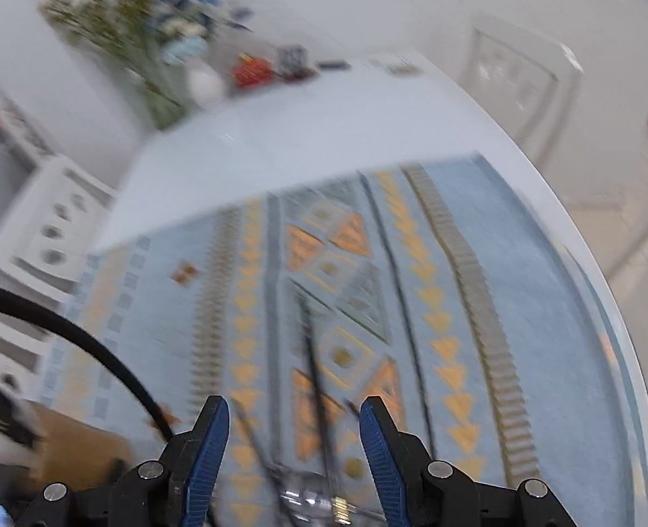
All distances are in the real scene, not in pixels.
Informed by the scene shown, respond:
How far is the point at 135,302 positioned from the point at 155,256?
8.0 cm

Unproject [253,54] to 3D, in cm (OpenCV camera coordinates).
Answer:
(-15.9, -54.7, 72.9)

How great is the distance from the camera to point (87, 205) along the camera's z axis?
2.044ft

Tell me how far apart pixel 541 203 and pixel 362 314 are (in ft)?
0.897

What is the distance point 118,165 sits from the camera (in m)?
0.737

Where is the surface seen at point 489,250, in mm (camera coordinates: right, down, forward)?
(170, -19, 316)

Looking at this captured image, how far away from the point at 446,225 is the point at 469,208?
42mm

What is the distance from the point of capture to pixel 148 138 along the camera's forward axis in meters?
0.773

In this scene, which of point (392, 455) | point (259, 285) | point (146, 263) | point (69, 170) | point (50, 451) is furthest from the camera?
point (69, 170)

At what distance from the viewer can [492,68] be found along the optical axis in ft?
1.821

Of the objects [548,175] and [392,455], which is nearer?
[392,455]

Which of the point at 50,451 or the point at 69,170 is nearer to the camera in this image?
the point at 50,451

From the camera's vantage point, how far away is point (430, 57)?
76.7 centimetres

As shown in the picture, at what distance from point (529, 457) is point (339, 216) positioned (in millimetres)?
317

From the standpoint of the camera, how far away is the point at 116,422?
27.8 cm

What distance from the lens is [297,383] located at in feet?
0.898

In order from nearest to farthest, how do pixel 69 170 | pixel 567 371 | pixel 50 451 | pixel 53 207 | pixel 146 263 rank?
1. pixel 50 451
2. pixel 567 371
3. pixel 146 263
4. pixel 53 207
5. pixel 69 170

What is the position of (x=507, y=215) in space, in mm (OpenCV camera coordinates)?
(210, -62, 341)

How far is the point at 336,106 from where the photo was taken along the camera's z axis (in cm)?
60.0

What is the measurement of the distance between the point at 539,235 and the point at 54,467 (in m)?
0.502

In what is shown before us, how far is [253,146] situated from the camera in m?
0.567

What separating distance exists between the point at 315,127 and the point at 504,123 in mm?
371
